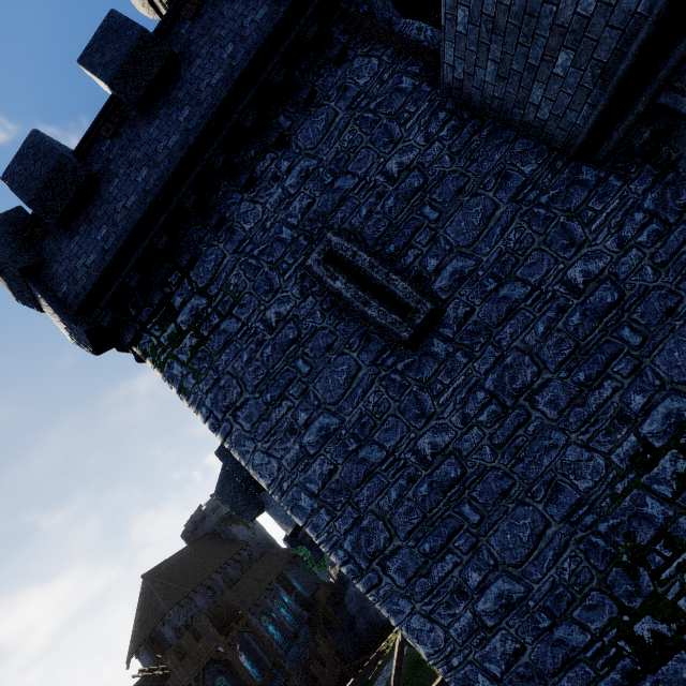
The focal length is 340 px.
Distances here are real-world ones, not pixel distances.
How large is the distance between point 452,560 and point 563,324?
398 cm

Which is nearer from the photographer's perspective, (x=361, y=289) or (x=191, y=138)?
(x=361, y=289)

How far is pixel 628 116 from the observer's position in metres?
4.37

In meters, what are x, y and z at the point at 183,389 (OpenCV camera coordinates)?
(-3.22, 0.94, 6.93)

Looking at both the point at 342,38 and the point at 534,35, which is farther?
the point at 342,38

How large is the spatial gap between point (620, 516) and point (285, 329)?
5.83 meters

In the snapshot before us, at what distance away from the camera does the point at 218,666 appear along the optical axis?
30.7 m

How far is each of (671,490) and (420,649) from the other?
4335mm

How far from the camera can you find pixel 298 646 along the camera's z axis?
121 feet

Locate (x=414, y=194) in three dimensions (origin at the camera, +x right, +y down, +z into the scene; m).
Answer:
(1.26, -2.62, 6.04)

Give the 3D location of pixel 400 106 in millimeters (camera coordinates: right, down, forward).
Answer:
(1052, -4336, 6293)

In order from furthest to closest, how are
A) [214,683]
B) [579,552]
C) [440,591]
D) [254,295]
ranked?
[214,683]
[254,295]
[440,591]
[579,552]

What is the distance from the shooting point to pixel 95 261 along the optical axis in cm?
718

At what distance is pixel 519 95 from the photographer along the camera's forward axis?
5.09 meters

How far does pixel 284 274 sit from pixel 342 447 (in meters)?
3.35

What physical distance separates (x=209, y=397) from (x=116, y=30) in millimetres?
7739

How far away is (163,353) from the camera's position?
7.07m

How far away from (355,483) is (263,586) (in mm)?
45010

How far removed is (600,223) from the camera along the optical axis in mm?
5230

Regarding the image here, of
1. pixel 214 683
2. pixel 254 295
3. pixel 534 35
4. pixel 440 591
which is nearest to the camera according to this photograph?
pixel 534 35

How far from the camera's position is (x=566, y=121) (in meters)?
4.93

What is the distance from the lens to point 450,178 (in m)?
5.91

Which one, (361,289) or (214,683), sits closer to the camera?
(361,289)
